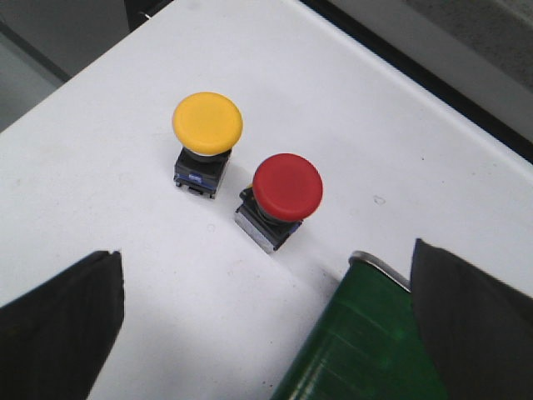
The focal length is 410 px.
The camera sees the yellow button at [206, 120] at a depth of 9in.
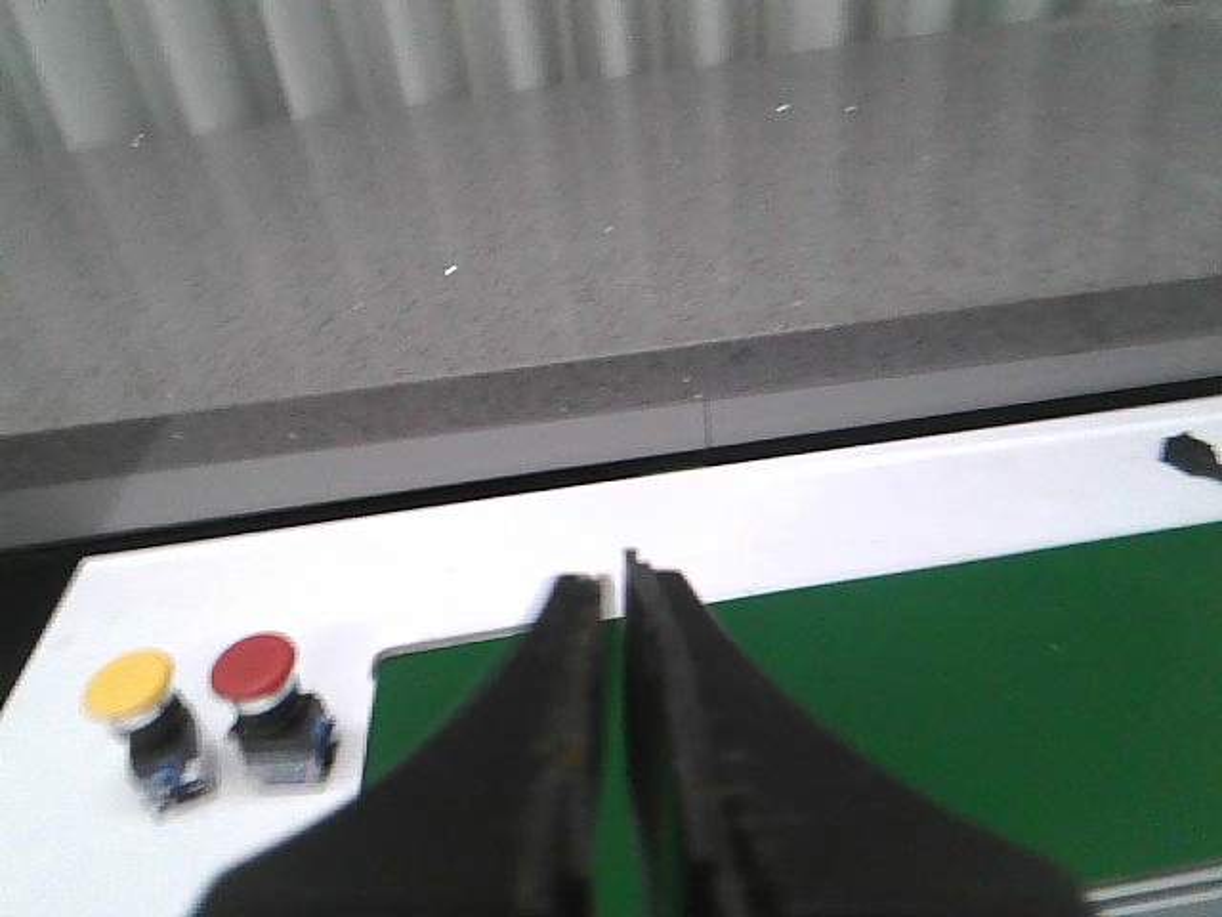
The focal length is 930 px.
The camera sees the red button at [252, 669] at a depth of 17in.
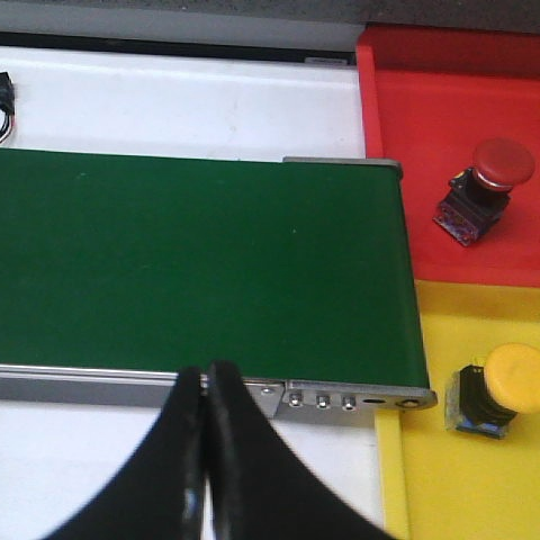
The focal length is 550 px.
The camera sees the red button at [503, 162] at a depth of 14in.
